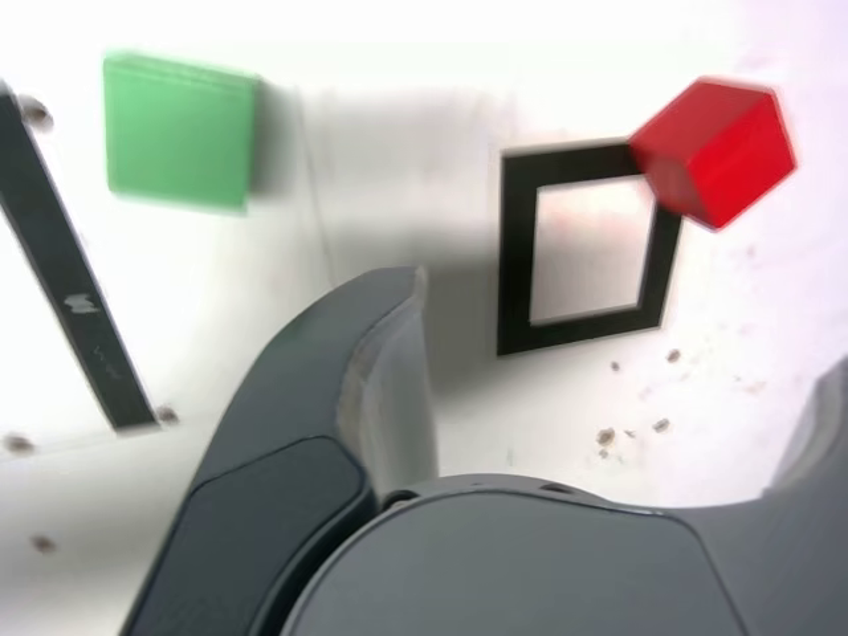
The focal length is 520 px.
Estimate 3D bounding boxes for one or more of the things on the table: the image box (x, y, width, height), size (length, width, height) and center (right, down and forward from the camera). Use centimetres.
red cube: [629, 78, 166, 151], [4.3, 3.9, 3.9], [11.7, -6.9, 21.6] cm

